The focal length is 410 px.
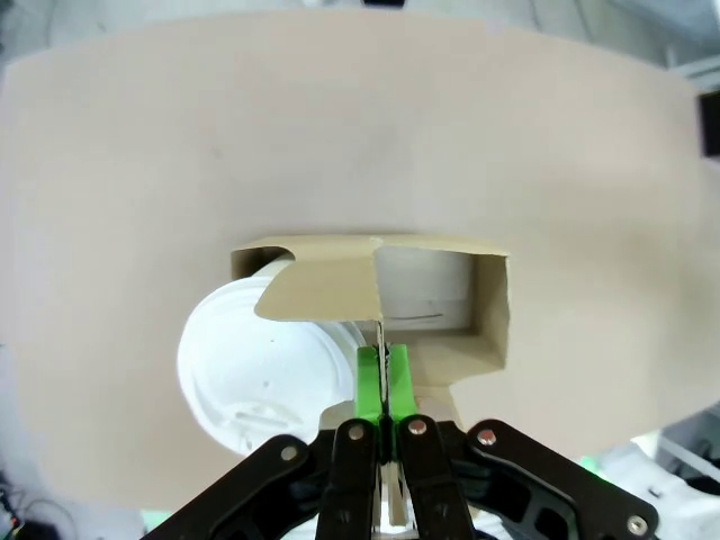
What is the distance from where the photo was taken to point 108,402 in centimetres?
40.7

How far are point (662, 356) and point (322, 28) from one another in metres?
0.667

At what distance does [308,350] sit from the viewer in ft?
0.727

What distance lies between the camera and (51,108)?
360mm

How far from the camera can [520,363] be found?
0.474 m

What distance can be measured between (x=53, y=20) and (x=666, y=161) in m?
2.002

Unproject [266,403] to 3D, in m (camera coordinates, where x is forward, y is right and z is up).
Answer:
(0.222, -0.054, -0.072)

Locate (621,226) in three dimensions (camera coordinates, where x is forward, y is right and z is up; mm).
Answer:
(475, 355, 67)

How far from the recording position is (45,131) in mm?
363

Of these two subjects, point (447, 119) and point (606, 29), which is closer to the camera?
point (447, 119)

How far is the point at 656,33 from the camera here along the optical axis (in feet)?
4.518

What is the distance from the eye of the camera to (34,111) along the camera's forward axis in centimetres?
35.6

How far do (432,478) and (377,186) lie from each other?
14.46 inches

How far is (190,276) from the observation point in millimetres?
409

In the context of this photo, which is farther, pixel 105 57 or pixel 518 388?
pixel 518 388

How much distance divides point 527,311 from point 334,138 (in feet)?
0.984

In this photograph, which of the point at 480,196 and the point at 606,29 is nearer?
the point at 480,196

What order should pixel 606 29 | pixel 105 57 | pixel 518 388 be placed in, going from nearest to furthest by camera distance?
pixel 105 57, pixel 518 388, pixel 606 29

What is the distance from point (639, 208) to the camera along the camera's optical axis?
0.477 metres

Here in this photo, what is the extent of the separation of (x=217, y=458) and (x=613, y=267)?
56.2cm

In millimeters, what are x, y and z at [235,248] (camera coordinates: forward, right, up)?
(412, -130, 29)

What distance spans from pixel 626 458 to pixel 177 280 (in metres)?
0.985

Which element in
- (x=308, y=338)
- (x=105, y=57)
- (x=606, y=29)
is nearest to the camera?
(x=308, y=338)
